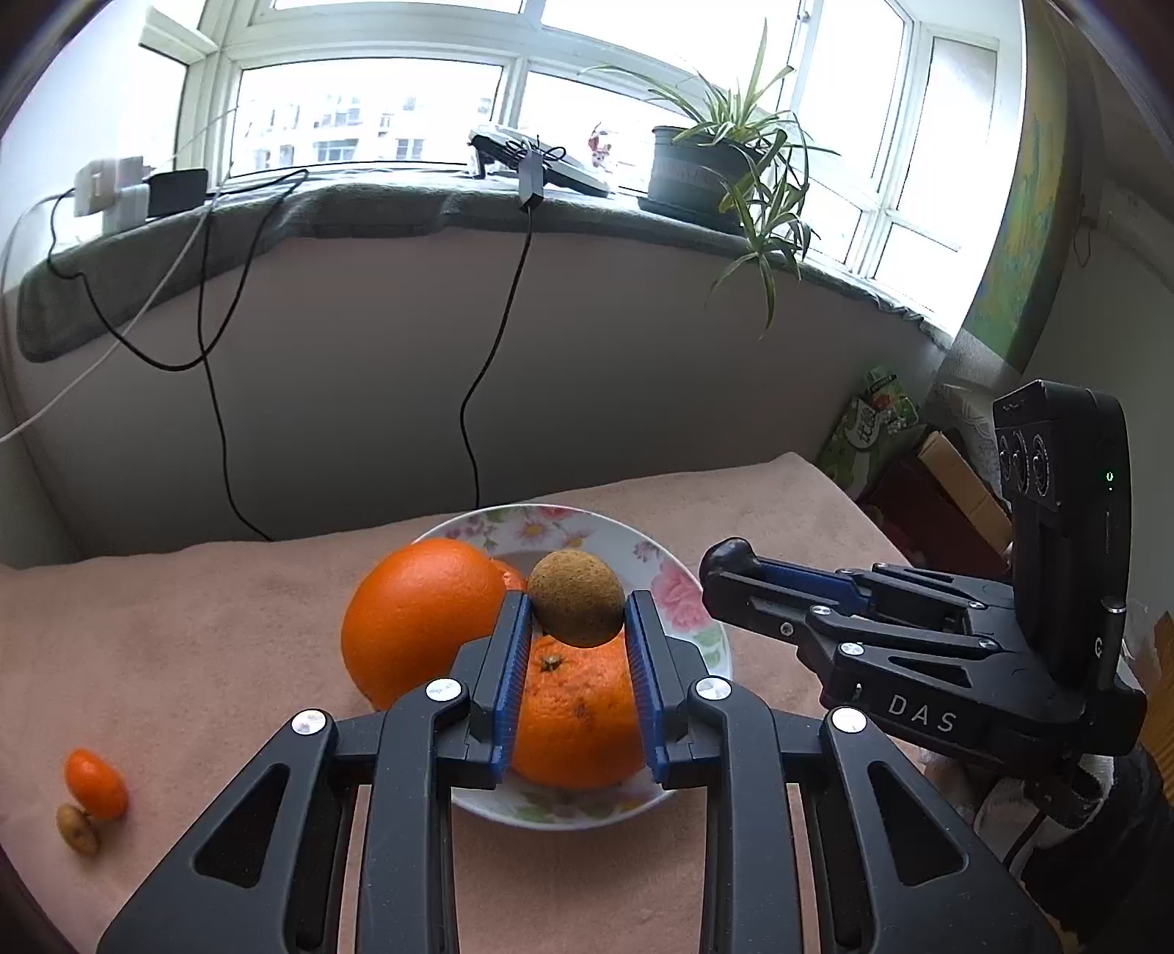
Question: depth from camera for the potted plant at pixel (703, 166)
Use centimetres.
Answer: 39.5 centimetres or so.

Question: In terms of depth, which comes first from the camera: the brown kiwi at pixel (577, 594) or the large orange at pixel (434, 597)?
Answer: Going with the brown kiwi.

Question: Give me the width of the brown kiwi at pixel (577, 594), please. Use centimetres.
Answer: 2.5 centimetres, roughly.

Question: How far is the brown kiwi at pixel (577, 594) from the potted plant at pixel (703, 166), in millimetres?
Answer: 496 millimetres

